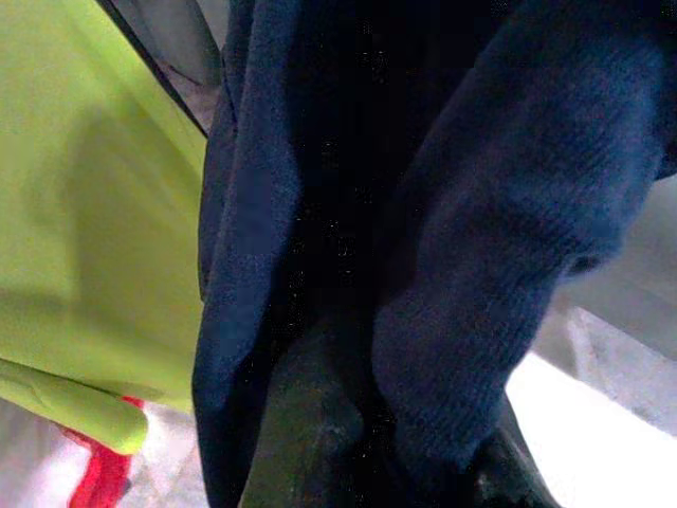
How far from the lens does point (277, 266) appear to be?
7.8cm

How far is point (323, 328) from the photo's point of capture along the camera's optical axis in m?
0.074

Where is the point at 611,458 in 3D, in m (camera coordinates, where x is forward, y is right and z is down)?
(0.650, 0.411, 0.312)

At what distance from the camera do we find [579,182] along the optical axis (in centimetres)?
5.3

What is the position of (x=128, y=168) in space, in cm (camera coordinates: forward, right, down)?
(37.4, -18.7, -7.4)

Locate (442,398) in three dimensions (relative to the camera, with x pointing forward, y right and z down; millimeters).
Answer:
(54, 13, 18)

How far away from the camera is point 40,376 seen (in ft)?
0.831

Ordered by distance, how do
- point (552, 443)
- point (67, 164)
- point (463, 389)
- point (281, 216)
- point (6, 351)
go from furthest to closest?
point (552, 443)
point (67, 164)
point (6, 351)
point (281, 216)
point (463, 389)

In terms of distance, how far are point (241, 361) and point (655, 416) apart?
81.6 centimetres

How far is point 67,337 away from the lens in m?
0.260

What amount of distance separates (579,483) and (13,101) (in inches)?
31.39

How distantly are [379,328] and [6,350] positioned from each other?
25.4cm

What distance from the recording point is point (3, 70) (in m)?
0.253

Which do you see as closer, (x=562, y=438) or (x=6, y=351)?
(x=6, y=351)

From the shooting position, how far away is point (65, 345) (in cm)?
26.0

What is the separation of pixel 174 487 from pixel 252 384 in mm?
716

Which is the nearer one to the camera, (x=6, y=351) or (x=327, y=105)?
(x=327, y=105)

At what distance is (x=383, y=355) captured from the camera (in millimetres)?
61

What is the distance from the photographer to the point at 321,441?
0.053 metres

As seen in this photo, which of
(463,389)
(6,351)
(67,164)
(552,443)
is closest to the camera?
(463,389)

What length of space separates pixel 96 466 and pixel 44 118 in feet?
1.042

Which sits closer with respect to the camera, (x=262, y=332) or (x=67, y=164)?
(x=262, y=332)

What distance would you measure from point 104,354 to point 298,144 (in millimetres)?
275
